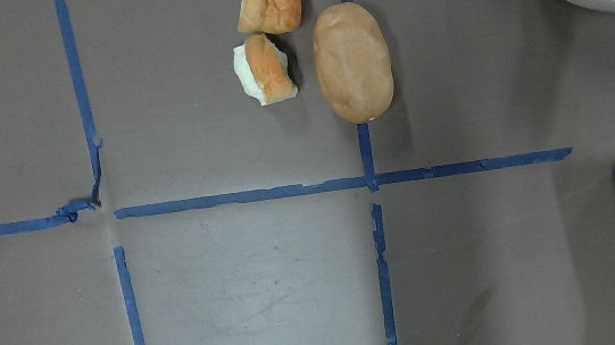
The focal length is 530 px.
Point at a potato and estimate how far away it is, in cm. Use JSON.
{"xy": [349, 44], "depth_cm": 39.9}
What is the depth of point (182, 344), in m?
0.50
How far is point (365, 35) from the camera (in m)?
0.40
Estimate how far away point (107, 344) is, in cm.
50.0
